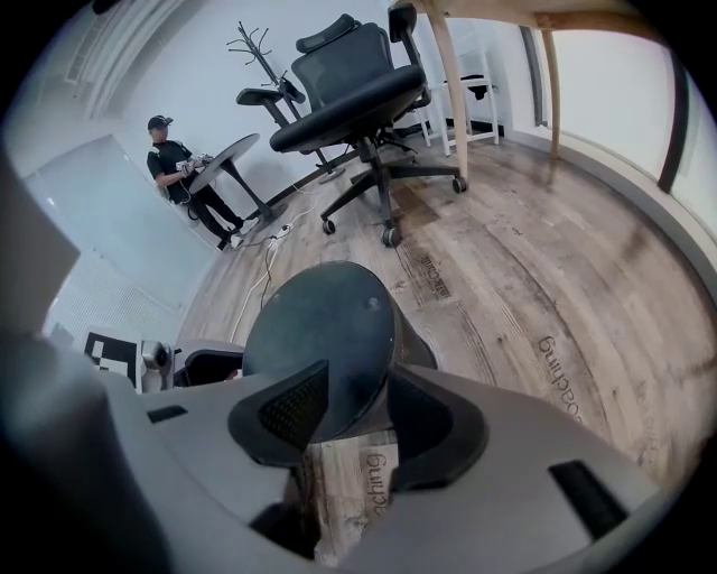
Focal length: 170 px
Estimate the camera's range to the spot at pixel 272,256. Answer in cm. Roughly is fine.
96 cm

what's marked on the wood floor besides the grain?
Dark printed lettering

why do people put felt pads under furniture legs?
To keep the legs from scratching the floor and to cut down noise when the furniture moves.

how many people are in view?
There is one person in view.

From the viewpoint of this shot, is the spot @ 229,154 under 200 cm away? Return a boolean.
True

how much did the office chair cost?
Can't tell the chair's price from a photo.

Find the distance between the spot at pixel 272,256 and the spot @ 229,154. Answer in cm. Roughly is fine.
96 cm

Of the spot at pixel 341,182 and the spot at pixel 327,125, which is a longer way from the camera?
The spot at pixel 341,182

